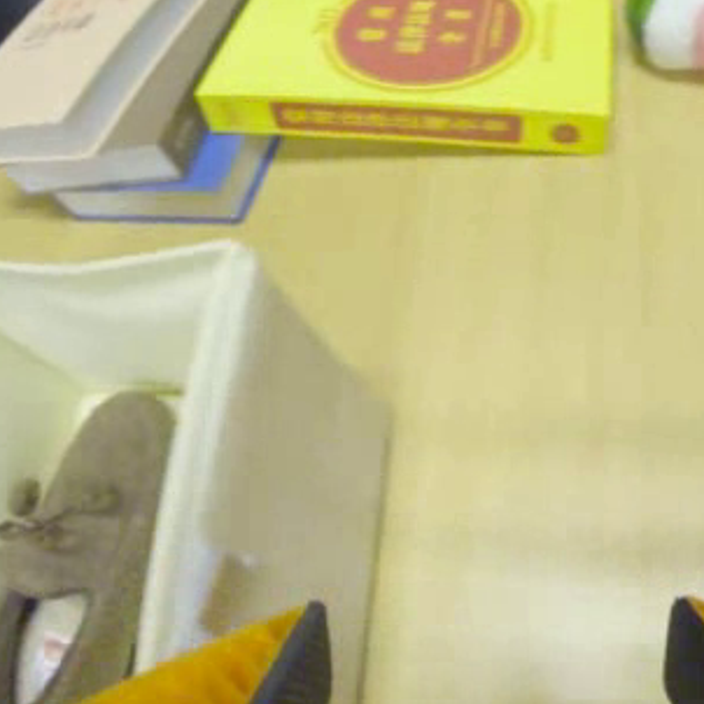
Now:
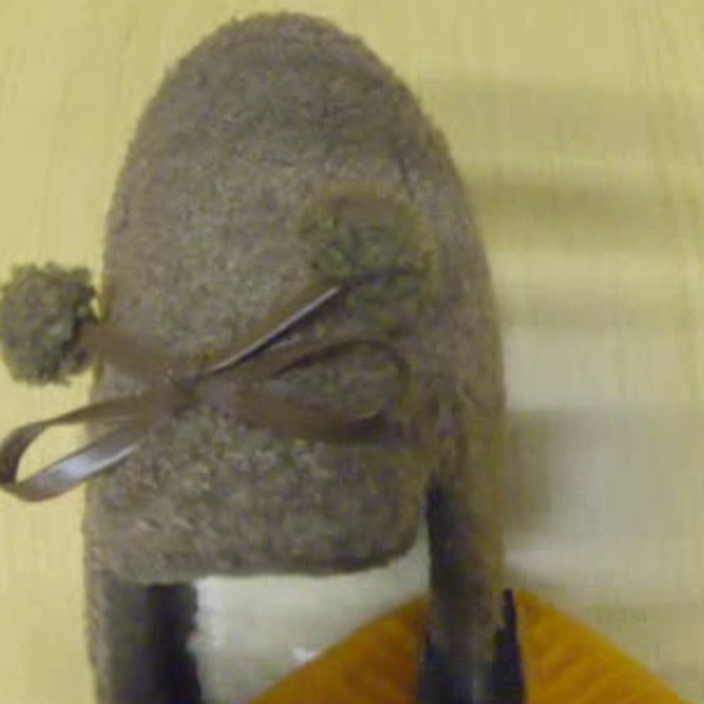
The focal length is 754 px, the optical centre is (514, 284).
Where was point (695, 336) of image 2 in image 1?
out of view
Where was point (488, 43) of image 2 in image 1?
out of view
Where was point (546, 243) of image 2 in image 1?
out of view
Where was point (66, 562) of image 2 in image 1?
out of view
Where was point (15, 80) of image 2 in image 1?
out of view
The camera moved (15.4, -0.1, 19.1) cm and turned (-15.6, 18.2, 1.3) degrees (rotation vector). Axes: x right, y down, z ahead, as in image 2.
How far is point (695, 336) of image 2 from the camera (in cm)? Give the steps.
In image 1: out of view, so can't triangulate
Estimated depth ≈ 19.5 cm
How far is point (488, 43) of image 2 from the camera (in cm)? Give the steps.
In image 1: out of view, so can't triangulate
Estimated depth ≈ 22.1 cm
